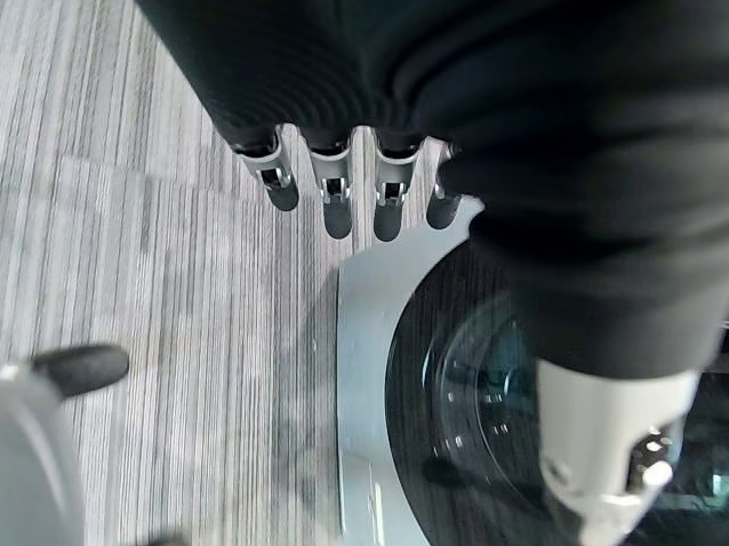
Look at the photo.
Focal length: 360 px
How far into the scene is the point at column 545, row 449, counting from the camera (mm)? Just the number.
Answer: 103
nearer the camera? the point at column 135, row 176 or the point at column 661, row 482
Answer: point at column 661, row 482
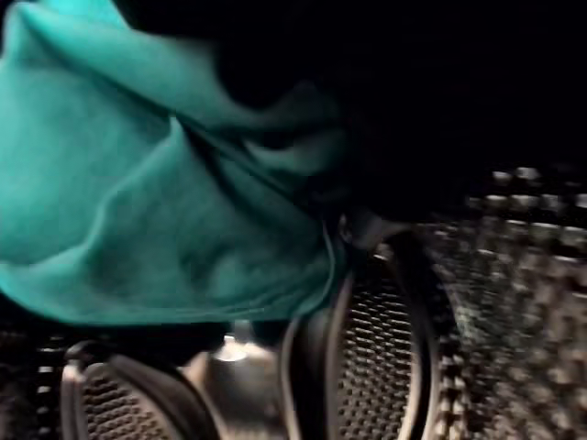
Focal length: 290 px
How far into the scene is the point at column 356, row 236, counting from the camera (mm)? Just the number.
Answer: 110
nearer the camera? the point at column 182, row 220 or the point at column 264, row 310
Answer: point at column 182, row 220
